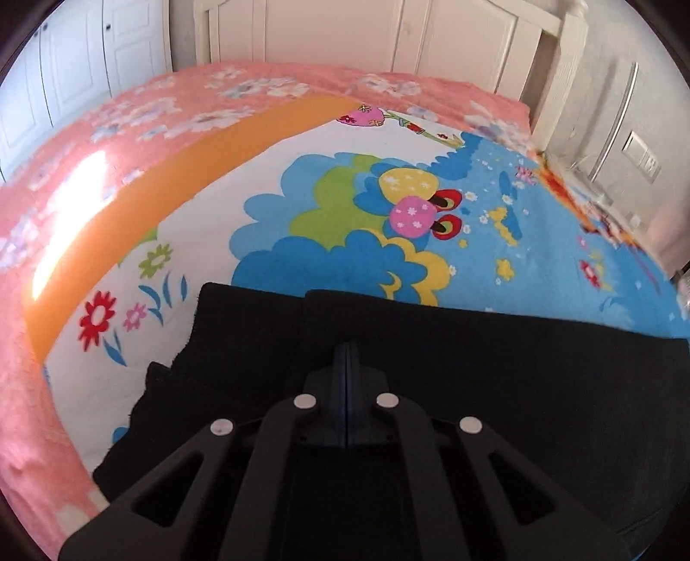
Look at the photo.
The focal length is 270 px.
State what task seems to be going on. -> The gripper seems to be handling or folding a piece of black fabric on a bed.
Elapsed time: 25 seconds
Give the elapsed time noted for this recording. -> 25 seconds
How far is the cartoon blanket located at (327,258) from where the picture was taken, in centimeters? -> 17.6 centimetres
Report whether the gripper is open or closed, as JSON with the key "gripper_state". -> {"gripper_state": "closed"}
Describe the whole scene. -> A black gripper reaches over a bed, with a piece of black fabric lying in front of it. Under the fabric is a colorful cartoon-print cloth with an orange border, on top of pink floral bedding. A cream-colored headboard and white cabinet doors are visible in the background.
